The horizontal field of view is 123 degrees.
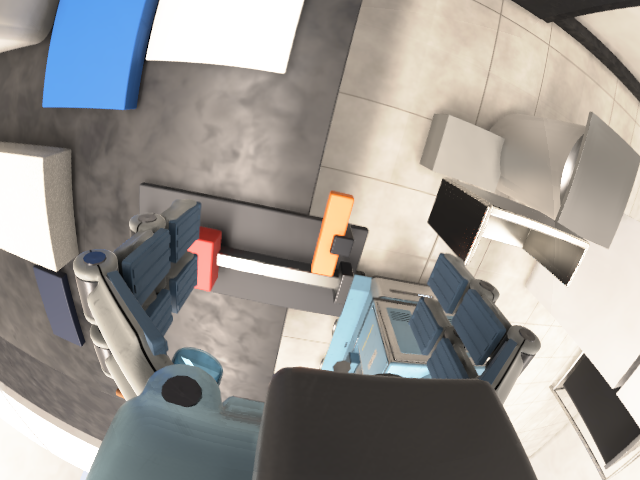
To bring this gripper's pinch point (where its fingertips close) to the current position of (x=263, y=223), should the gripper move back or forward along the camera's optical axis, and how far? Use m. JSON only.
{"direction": "forward", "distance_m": 0.135}

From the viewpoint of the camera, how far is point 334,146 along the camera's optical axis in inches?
44.35

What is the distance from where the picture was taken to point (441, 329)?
0.435ft

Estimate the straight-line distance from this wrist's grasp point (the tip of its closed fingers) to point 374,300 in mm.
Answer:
999

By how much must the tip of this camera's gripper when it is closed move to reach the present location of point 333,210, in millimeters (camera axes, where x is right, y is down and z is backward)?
(13, -39, -91)

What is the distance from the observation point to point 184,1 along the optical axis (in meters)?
0.193

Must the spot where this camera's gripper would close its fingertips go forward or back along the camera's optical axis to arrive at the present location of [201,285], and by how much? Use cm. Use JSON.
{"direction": "forward", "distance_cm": 12.1}

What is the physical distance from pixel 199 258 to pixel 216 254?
0.018 m

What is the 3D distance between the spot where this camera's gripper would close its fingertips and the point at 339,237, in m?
0.102

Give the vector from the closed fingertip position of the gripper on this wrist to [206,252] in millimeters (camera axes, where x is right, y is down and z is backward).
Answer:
(-100, -4, -107)

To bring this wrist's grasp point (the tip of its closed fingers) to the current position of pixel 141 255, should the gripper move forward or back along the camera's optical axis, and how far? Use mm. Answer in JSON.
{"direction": "back", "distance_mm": 66}

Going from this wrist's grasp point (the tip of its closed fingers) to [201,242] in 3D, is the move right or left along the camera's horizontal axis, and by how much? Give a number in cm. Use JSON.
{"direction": "left", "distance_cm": 10.3}

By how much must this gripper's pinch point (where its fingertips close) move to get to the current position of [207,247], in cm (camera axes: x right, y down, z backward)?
(-9.8, -0.8, -10.5)

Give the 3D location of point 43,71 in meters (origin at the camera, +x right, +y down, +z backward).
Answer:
(-0.332, -0.202, -0.206)

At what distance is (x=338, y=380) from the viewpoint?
3.1cm

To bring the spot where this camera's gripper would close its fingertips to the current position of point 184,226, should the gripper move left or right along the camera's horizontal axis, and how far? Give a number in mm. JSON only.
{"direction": "left", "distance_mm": 54}

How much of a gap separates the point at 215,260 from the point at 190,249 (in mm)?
28

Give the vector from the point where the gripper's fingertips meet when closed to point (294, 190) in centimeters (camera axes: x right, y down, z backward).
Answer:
(-2.2, -6.2, -13.2)

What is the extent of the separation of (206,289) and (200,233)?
5.5 cm

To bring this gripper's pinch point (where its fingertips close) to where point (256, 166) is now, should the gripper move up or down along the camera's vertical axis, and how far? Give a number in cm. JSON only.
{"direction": "up", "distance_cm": 8.4}
